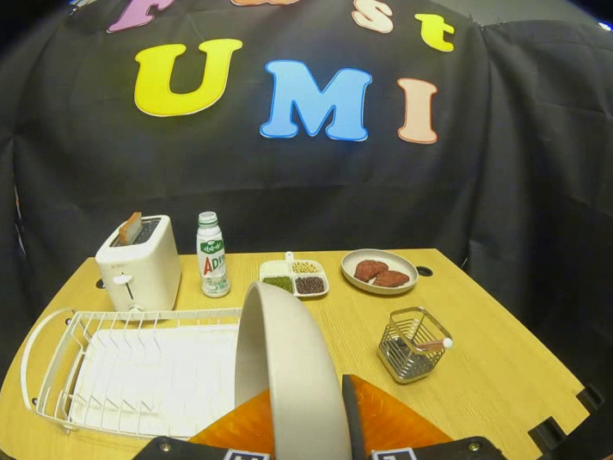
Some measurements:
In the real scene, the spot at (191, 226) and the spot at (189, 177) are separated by 17 centimetres, point to point.
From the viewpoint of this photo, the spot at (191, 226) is 80 centimetres away.
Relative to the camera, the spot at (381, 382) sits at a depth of 34 centimetres.
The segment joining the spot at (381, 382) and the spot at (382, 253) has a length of 43 centimetres.
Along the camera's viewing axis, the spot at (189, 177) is 76 centimetres out.
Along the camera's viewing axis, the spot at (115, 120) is 62 centimetres out.
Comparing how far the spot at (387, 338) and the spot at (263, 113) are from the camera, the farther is the spot at (263, 113).
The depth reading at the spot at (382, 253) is 72 centimetres.
